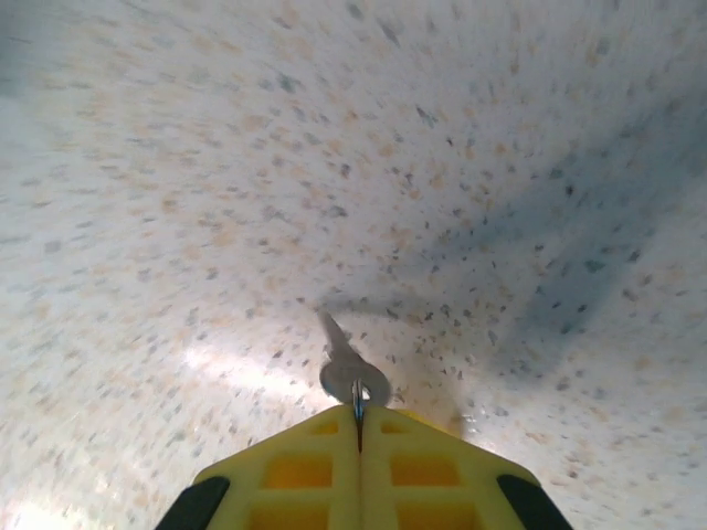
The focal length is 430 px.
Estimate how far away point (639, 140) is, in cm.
10.7
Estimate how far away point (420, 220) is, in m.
0.12
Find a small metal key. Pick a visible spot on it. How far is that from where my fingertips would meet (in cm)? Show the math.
Where the fingertips would meet: at (361, 429), depth: about 9.3 cm
Small metal key: at (347, 369), depth: about 13.1 cm
Forward = object depth - fingertip depth = 13.1 - 9.3 = 3.8 cm
Right of the fingertips: about -0.4 cm
Down from the fingertips: about -0.4 cm
Distance = sqrt(forward^2 + right^2 + down^2) = sqrt(3.8^2 + (-0.4)^2 + (-0.4)^2) = 3.8 cm
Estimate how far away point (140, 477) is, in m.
0.15
